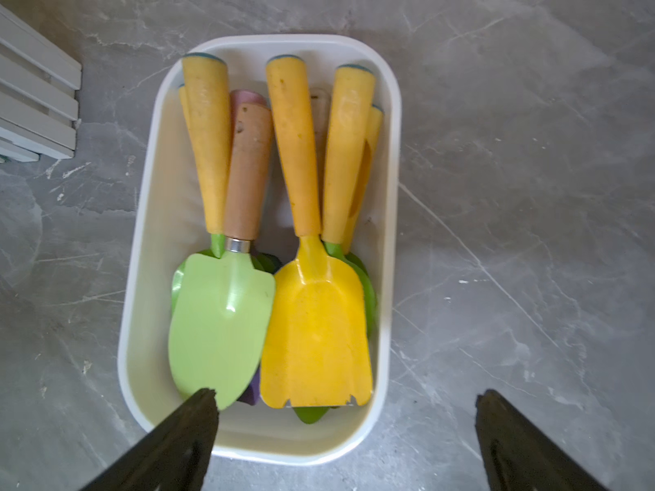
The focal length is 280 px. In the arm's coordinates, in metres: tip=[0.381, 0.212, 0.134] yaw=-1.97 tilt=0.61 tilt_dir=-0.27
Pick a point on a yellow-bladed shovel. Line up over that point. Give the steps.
Yellow-bladed shovel: pixel (316, 322)
Where the gripper would land: (351, 351)
Offset right in the image ~ -0.023 m
Offset up in the image ~ 0.016 m
Image right, in the arm's axes = (cos(yaw), sin(yaw)) = (cos(-1.97), sin(-1.97)) = (-0.389, -0.921)
Image up, in the arm's axes = (-sin(yaw), cos(yaw)) = (0.921, -0.389)
Move = offset right * image right + offset up * image up = -0.023 * (-0.389, -0.921) + 0.016 * (0.921, -0.389) = (0.024, 0.015) m
New position = tip + move = (0.381, 0.212) + (0.024, 0.015) = (0.405, 0.227) m
Distance to move = sqrt(0.024**2 + 0.015**2) = 0.028 m
Lined up already (within 0.02 m)? 0.028 >= 0.02, so no
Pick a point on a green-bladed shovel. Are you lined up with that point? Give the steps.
Green-bladed shovel: pixel (221, 322)
Where the gripper would land: (351, 351)
Offset right in the image ~ -0.090 m
Offset up in the image ~ 0.015 m
Image right, in the arm's axes = (cos(yaw), sin(yaw)) = (cos(-1.97), sin(-1.97)) = (-0.389, -0.921)
Image up, in the arm's axes = (-sin(yaw), cos(yaw)) = (0.921, -0.389)
Move = offset right * image right + offset up * image up = -0.090 * (-0.389, -0.921) + 0.015 * (0.921, -0.389) = (0.049, 0.077) m
New position = tip + move = (0.381, 0.212) + (0.049, 0.077) = (0.430, 0.289) m
Distance to move = sqrt(0.049**2 + 0.077**2) = 0.091 m
Lined up (within 0.02 m)? 0.091 >= 0.02, so no
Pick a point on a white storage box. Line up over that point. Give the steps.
White storage box: pixel (391, 170)
Where the gripper would land: (351, 351)
Offset right in the image ~ 0.026 m
Offset up in the image ~ 0.105 m
Image right, in the arm's axes = (cos(yaw), sin(yaw)) = (cos(-1.97), sin(-1.97)) = (-0.389, -0.921)
Image up, in the arm's axes = (-sin(yaw), cos(yaw)) = (0.921, -0.389)
Move = offset right * image right + offset up * image up = 0.026 * (-0.389, -0.921) + 0.105 * (0.921, -0.389) = (0.087, -0.065) m
New position = tip + move = (0.381, 0.212) + (0.087, -0.065) = (0.468, 0.147) m
Distance to move = sqrt(0.087**2 + (-0.065)**2) = 0.109 m
Lined up already (within 0.02 m)? 0.109 >= 0.02, so no
